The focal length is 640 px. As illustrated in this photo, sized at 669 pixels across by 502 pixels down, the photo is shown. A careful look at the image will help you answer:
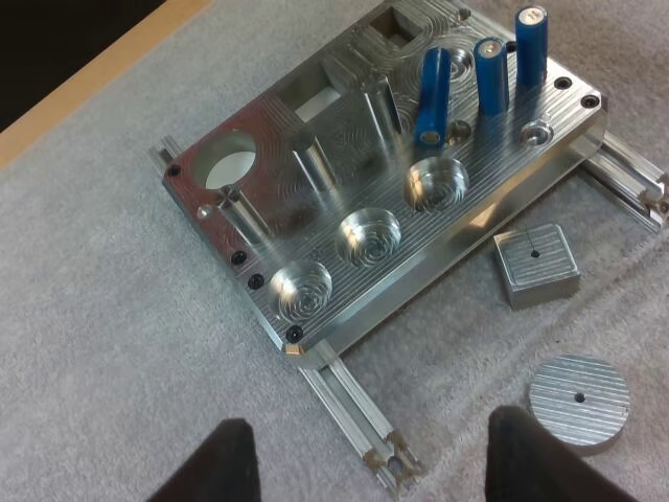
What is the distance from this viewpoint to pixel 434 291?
416 mm

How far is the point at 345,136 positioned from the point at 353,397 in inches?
6.68

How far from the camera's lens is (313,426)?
0.397 m

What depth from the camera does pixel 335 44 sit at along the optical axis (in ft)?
1.517

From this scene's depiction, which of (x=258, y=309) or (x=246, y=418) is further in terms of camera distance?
(x=246, y=418)

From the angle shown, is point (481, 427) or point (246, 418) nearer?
point (481, 427)

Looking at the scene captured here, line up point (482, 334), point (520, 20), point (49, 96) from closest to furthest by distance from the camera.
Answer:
point (520, 20), point (482, 334), point (49, 96)

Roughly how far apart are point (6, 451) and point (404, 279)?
1.007 ft

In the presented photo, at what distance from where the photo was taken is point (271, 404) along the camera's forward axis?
0.411 m

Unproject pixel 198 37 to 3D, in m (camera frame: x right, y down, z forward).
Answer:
(-0.139, -0.210, 0.599)

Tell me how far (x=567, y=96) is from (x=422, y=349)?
0.583ft

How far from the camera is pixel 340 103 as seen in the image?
43.6 centimetres

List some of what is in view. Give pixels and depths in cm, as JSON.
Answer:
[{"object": "milled aluminium fixture", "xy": [345, 209], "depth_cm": 39.5}, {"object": "ridged round disc", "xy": [577, 400], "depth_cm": 33.8}, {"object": "square block", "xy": [535, 265], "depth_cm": 37.5}]

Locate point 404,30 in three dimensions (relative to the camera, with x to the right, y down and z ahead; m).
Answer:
(0.042, -0.169, 0.468)

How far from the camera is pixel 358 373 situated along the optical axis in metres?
0.405

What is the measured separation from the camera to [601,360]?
13.44 inches

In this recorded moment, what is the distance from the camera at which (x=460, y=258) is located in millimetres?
422

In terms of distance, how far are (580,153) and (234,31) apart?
0.345m
